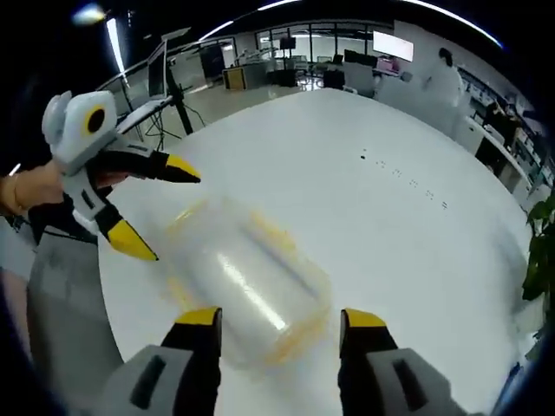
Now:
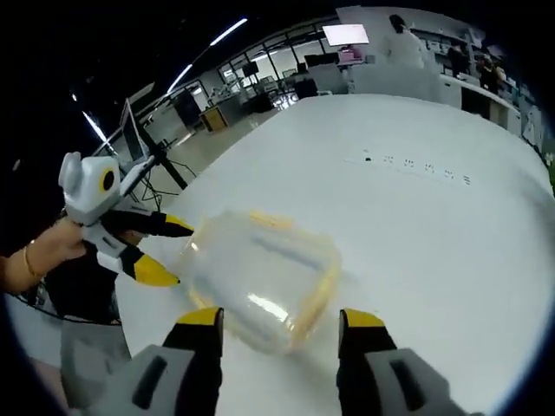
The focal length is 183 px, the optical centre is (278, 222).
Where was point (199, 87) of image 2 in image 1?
[231, 45]
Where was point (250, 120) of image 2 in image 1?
[269, 90]
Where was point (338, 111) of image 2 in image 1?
[355, 111]
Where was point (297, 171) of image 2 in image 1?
[300, 148]
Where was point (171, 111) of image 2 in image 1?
[195, 59]
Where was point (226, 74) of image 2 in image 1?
[263, 40]
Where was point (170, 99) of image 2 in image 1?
[199, 47]
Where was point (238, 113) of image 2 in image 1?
[260, 79]
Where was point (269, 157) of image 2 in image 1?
[278, 129]
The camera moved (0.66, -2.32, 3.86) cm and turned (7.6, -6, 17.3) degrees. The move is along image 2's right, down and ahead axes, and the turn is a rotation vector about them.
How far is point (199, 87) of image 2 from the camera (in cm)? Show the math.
Same point in image 1: (231, 45)
Lens distortion: too large to triangulate
Estimated depth ≈ 437.0 cm
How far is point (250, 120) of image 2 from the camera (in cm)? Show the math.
Same point in image 1: (269, 90)
Lens distortion: too large to triangulate
Estimated depth ≈ 379.8 cm
